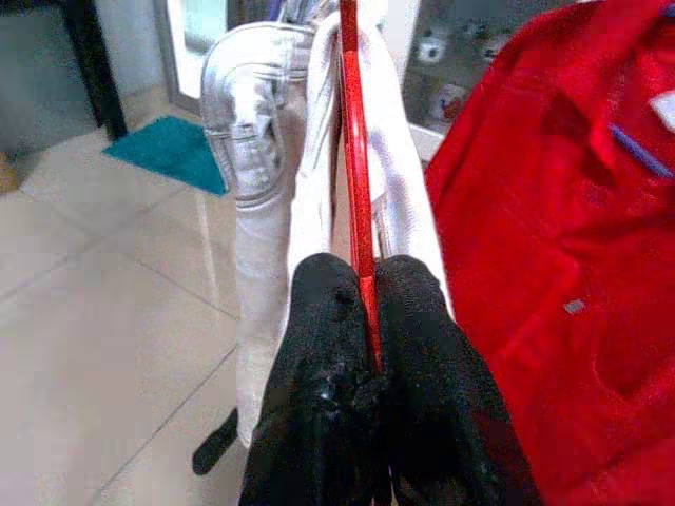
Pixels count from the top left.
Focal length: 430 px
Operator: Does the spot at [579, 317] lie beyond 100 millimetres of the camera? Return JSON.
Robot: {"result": true}
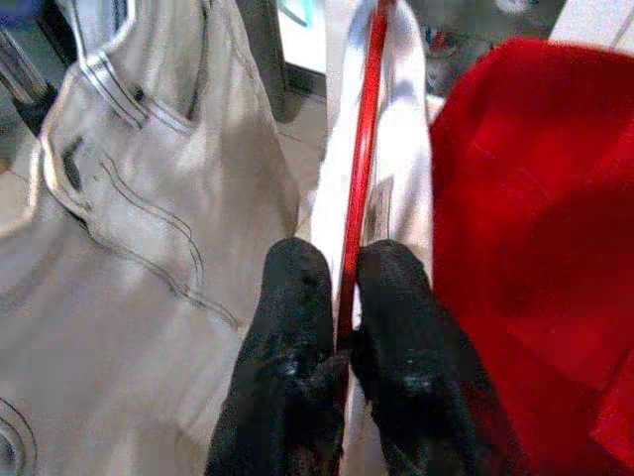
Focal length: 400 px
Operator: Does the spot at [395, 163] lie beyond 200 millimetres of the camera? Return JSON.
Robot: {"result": false}
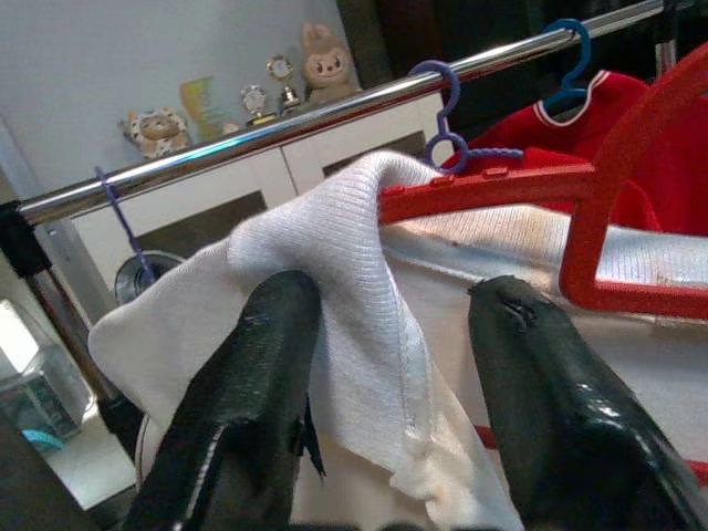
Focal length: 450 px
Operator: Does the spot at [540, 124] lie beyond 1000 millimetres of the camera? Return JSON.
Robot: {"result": false}
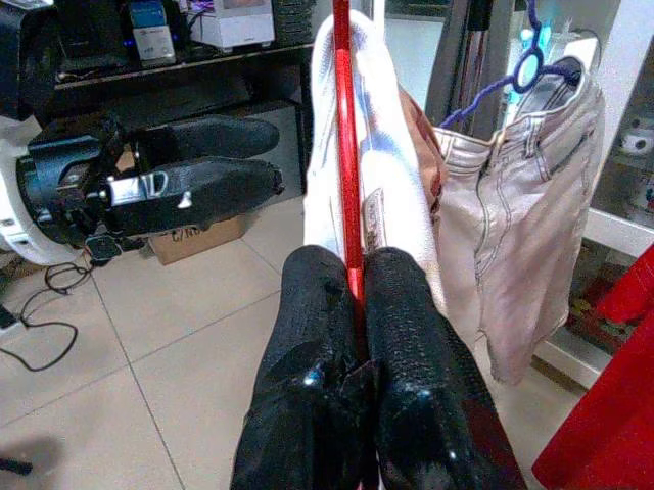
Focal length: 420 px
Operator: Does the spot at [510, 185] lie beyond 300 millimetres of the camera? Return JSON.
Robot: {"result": true}
